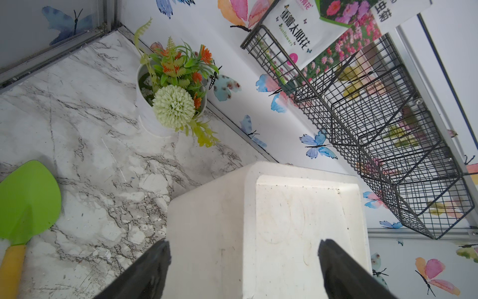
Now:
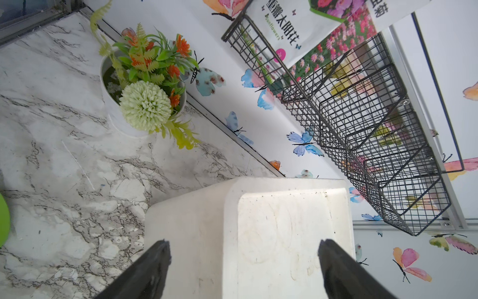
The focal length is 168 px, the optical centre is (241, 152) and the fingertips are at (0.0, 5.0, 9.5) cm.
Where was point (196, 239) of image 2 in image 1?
[218, 216]
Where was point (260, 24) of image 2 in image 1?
[275, 32]
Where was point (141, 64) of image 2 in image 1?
[171, 71]
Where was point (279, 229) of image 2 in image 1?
[292, 217]
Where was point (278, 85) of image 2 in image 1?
[291, 86]
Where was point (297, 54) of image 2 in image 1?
[308, 58]
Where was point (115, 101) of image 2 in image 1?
[148, 103]
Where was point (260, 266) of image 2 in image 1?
[275, 246]
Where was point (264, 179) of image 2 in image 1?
[279, 165]
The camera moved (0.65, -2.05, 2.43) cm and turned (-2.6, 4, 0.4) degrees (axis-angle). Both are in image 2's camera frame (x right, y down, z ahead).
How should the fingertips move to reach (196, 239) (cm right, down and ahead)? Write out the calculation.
Match in image 1: (218, 216)
Lens distortion: small
Without the rotation = (218, 216) rotated by (2.6, -4, -0.4) degrees = (207, 208)
Shift in y = 208 − 239 = -31 px
Pixels from centre = 208 − 152 = 56 px
Depth = (focal length × move down − pixels from centre × move ahead) ÷ shift = (168 × (-2.05) − 56 × 2.43) ÷ (-31) = (-344.4 − 136.08) ÷ (-31) = -480.48 ÷ (-31) = 15.5 cm
Right of the camera ≈ -4.2 cm
Down from the camera ≈ 7.6 cm
Offset = (right, down, depth) − fingertips = (-4.2, 7.6, 15.5) − (0.0, 5.0, 9.5) = (-4.2, 2.6, 6.0) cm
Between the fingers? no
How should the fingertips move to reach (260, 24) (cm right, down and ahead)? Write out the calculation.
Match in image 1: (275, 32)
Lens distortion: small
Without the rotation = (275, 32) rotated by (2.6, -4, -0.4) degrees = (263, 21)
Shift in x = 263 − 260 = 3 px, too small to triangulate
Depth ≈ 22.0 cm
Right of the camera ≈ 2.6 cm
Down from the camera ≈ -15.7 cm
Offset = (right, down, depth) − fingertips = (2.6, -15.7, 22.0) − (0.0, 5.0, 9.5) = (2.6, -20.7, 12.5) cm
Between the fingers? no
